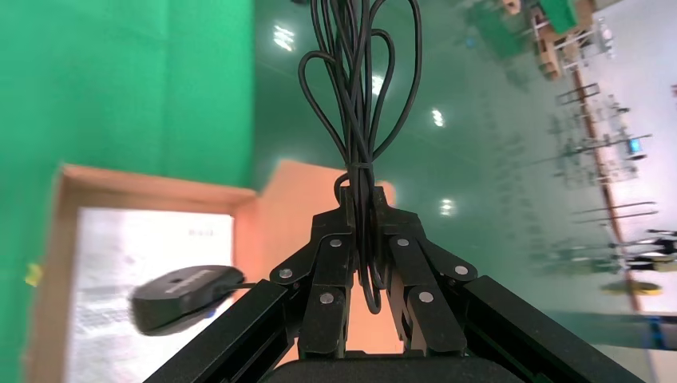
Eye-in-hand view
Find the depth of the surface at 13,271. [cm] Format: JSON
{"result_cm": 27.4}

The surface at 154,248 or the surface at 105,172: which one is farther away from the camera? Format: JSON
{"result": "surface at 154,248"}

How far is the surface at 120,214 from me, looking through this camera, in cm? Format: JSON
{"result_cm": 33.3}

